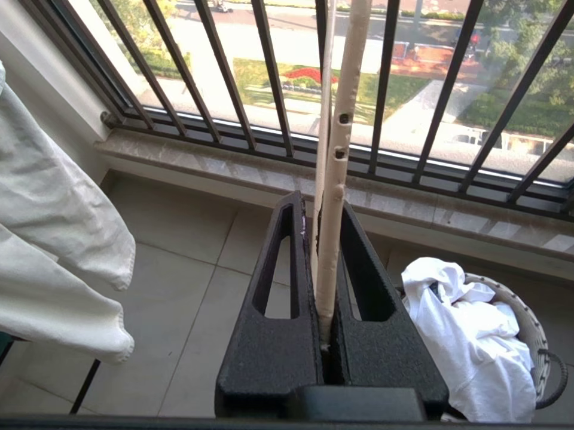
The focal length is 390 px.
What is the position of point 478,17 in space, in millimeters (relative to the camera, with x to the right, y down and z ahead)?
(326, -337, 677)

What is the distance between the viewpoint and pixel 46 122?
4.271ft

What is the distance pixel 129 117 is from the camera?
1396mm

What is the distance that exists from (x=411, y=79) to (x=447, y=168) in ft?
1.234

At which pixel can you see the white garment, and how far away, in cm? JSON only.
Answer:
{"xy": [467, 334], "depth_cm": 88.6}

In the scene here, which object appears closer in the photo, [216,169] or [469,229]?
[469,229]

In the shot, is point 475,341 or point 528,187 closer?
point 475,341

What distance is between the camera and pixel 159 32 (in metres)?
0.908

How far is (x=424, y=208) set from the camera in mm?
1179

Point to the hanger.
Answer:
[338, 150]

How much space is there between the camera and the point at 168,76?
1130 millimetres

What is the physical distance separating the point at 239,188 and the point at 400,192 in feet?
1.842

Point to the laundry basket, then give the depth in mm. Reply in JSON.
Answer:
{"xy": [536, 334], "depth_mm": 948}

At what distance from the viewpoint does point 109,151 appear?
1424 mm

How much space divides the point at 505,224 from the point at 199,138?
981 millimetres

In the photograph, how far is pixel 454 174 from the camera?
44.68 inches

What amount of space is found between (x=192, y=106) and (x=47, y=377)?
1144 millimetres

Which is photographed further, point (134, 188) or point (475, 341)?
point (134, 188)

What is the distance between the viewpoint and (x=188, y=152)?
4.503ft

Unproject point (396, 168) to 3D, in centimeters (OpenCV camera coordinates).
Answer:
(32.2, -14.0, 117.7)
